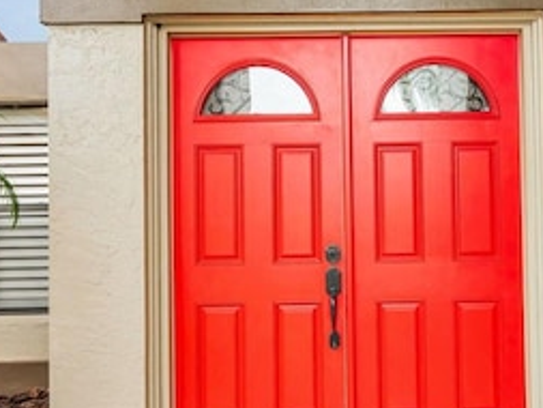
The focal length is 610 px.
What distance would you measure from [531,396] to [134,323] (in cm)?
202

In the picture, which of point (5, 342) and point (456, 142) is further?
point (5, 342)

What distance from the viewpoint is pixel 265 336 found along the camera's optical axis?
127 inches

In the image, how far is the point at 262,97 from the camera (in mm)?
3261

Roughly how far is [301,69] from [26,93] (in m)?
2.33

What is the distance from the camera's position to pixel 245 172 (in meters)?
3.25

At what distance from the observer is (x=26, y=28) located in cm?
487

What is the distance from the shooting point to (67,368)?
3150 mm

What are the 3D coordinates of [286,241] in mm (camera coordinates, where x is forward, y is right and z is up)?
(3228, 96, -194)

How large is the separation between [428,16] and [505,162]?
2.78ft

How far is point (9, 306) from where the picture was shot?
4861mm

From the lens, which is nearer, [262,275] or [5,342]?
[262,275]

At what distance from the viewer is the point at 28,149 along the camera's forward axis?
4751mm

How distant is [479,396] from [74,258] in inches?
84.9

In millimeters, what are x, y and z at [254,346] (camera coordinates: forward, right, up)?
(3246, -69, -739)

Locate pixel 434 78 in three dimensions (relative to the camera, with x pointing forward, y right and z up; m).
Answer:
(3.14, 0.87, 0.66)

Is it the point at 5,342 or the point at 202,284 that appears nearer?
the point at 202,284

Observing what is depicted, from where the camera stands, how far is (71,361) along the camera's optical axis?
315cm

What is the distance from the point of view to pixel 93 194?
313 cm

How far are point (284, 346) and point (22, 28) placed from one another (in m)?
3.27

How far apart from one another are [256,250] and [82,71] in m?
1.23
